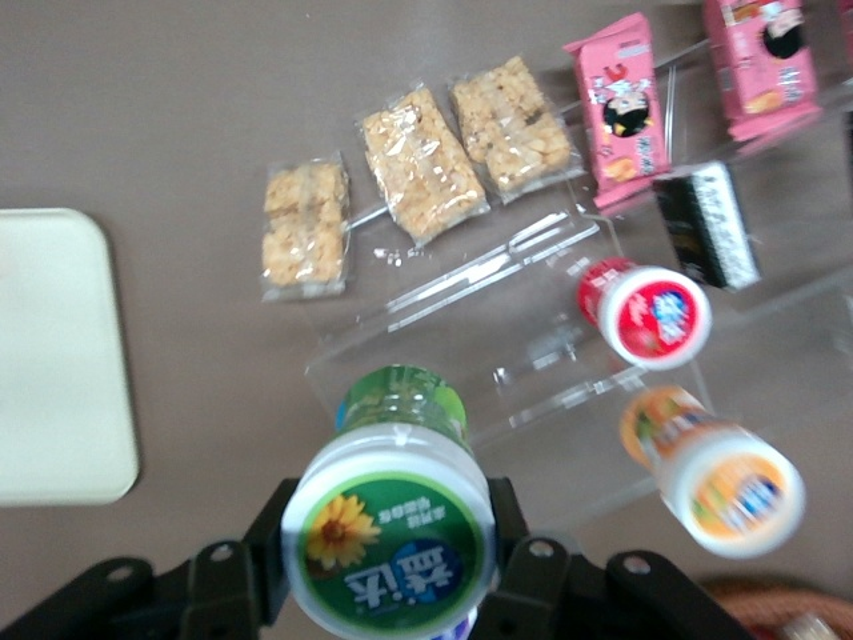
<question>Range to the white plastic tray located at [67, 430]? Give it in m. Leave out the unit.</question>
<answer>0.470</answer>
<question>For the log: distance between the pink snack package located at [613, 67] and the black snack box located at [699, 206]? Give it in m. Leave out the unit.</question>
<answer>0.125</answer>
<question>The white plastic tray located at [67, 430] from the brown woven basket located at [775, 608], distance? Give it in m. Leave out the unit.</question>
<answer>0.668</answer>
